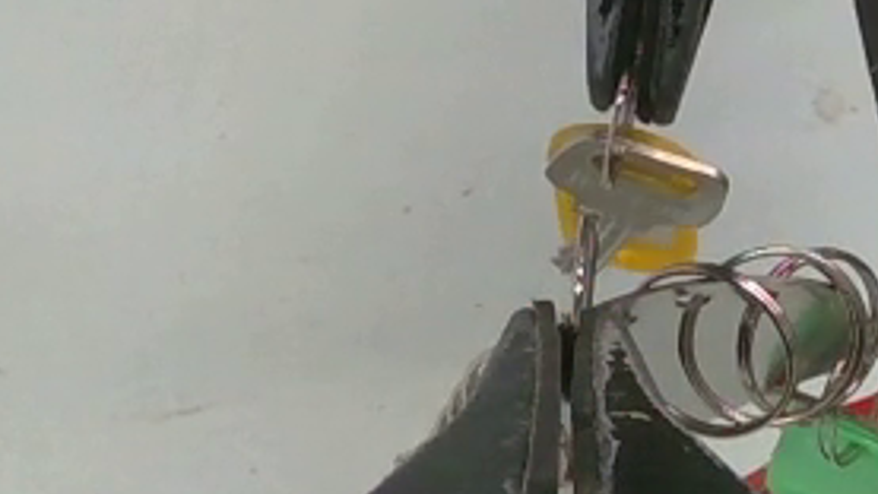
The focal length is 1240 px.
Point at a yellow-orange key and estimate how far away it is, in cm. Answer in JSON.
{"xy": [667, 191], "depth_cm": 14.8}
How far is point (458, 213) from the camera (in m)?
0.395
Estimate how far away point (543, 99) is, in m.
0.414
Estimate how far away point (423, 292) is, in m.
0.382
